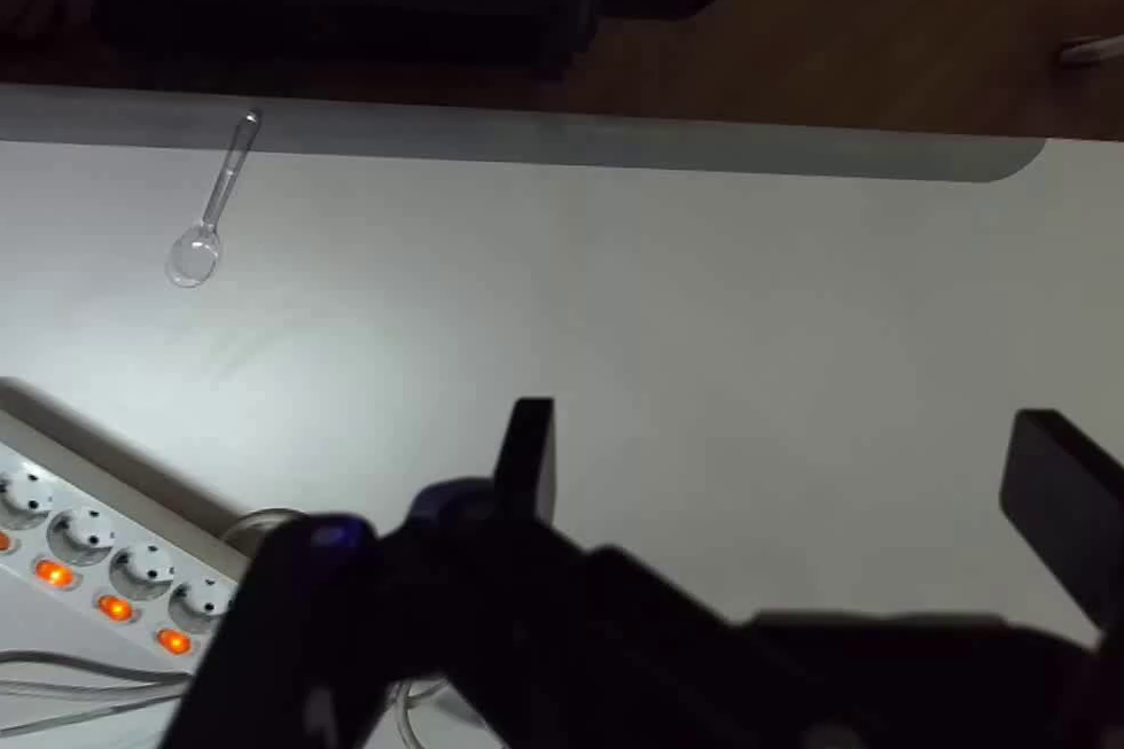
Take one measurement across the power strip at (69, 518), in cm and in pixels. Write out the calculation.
Actual size ≈ 8.2 cm
Edges: (30, 587), (98, 468)
Apparent size = √((98 − 30)² + (587 − 468)²) = 137 px
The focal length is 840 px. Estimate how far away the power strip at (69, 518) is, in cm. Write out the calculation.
Depth = focal length × actual size ÷ apparent size = 840 × 8.2 ÷ 137 = 50.3 cm
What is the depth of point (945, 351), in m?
0.65
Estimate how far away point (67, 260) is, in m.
0.53
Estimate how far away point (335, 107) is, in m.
0.55
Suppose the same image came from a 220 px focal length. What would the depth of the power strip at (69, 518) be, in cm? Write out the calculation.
Depth = focal length × actual size ÷ apparent size = 220 × 8.2 ÷ 137 = 13.2 cm
